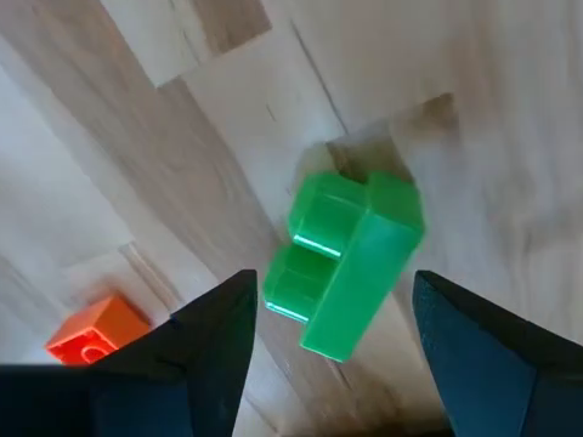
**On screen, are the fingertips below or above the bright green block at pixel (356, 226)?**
below

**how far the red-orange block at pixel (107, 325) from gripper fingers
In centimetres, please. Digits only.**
11.1

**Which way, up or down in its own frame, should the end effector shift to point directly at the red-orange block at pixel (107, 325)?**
down

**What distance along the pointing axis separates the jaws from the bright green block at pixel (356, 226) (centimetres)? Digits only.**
1.3

